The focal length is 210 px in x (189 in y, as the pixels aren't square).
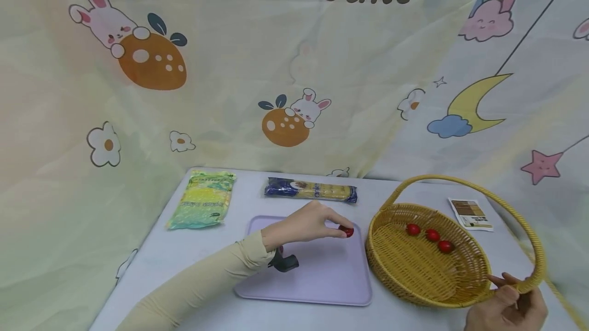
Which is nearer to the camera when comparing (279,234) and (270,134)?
(279,234)

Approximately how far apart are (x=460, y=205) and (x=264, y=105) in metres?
0.67

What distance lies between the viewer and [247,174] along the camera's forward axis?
71.9 cm

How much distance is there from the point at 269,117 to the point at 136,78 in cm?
30.5

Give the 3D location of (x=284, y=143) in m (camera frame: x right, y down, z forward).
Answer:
(-0.025, -0.071, 0.626)

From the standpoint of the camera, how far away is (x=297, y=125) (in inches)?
22.04

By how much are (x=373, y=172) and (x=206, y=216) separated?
21.46 inches

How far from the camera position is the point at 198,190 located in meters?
0.63

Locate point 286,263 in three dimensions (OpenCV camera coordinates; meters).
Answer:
(-0.012, 0.203, 0.400)

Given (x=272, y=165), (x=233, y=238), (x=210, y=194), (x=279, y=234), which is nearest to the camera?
(x=279, y=234)

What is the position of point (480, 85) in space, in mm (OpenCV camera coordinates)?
(435, -206, 499)

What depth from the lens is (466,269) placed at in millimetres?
498

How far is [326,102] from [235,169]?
39.9 centimetres

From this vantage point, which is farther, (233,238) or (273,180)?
(273,180)

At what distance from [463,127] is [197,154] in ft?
2.55

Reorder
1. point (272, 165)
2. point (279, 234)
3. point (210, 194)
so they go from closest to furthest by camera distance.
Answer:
point (279, 234) < point (210, 194) < point (272, 165)

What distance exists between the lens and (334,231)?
0.42m

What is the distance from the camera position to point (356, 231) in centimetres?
57.8

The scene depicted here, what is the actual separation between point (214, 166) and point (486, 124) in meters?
0.80

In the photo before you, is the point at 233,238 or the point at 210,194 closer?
the point at 233,238

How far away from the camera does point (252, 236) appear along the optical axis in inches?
15.11

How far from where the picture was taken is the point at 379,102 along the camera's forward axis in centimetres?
52.9

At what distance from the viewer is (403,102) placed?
535 mm
